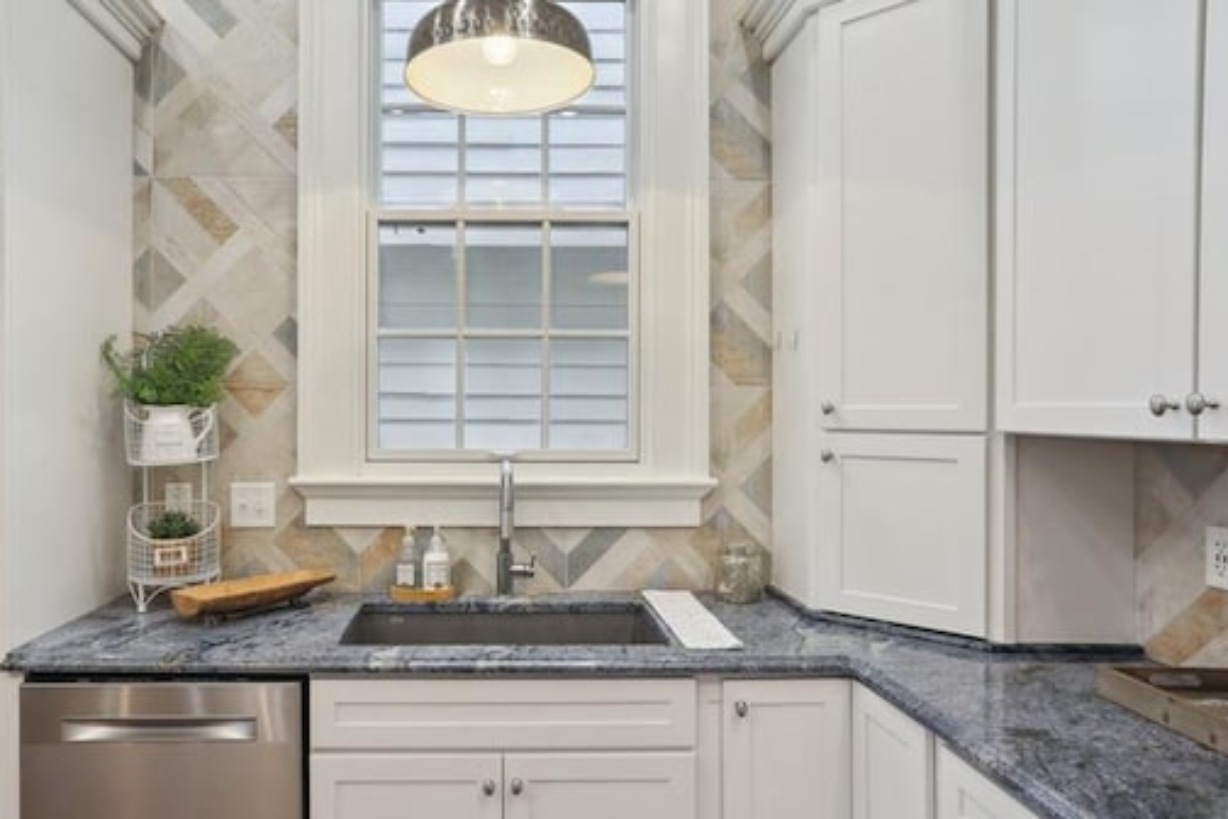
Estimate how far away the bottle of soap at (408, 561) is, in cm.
209.2
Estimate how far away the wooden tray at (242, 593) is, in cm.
189.1
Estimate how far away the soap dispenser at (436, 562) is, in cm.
207.2
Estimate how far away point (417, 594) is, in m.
2.062
